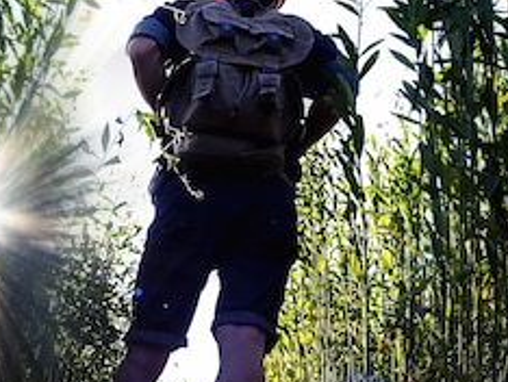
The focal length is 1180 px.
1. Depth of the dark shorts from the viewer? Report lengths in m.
3.37 m.
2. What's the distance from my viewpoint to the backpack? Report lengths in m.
3.24 m.
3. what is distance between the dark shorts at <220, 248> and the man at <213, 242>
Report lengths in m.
0.05 m.
